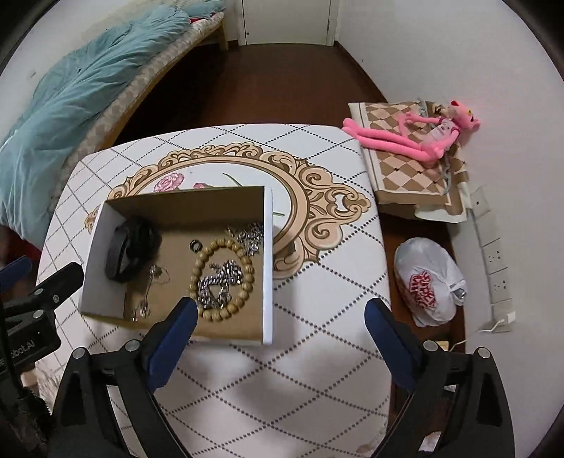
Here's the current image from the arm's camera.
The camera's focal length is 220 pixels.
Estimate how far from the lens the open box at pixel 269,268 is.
That's 145mm.
